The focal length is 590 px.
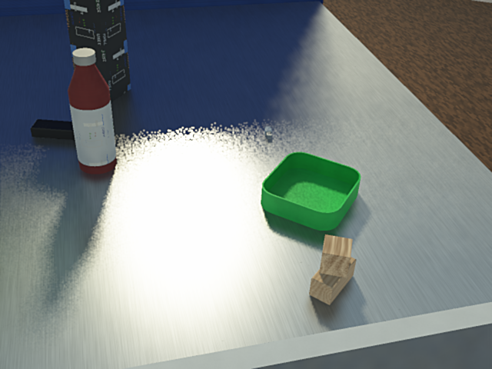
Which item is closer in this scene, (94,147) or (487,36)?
(94,147)

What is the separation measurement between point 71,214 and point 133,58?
0.524 m

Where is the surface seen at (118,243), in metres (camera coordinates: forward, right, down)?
(0.785, -0.170, 0.078)

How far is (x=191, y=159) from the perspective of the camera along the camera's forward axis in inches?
37.50

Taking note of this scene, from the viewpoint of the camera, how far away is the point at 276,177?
89.8cm

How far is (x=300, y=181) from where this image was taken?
91.1 centimetres

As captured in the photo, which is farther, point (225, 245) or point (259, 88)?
point (259, 88)

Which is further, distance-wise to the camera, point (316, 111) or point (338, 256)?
point (316, 111)

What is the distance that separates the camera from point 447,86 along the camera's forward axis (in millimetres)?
2597

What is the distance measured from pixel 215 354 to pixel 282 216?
42.3cm

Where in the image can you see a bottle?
[91, 115]

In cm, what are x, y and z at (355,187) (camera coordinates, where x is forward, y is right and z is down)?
(85.9, 15.9, 0.5)

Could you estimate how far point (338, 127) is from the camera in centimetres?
105.2

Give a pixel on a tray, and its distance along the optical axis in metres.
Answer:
[310, 191], 0.891 metres

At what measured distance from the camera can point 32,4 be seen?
1412mm

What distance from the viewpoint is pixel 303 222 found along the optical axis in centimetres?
82.9

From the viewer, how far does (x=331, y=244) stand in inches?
27.79

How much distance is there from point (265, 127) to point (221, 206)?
22.3 centimetres

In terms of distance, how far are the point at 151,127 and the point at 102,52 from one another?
0.157 metres
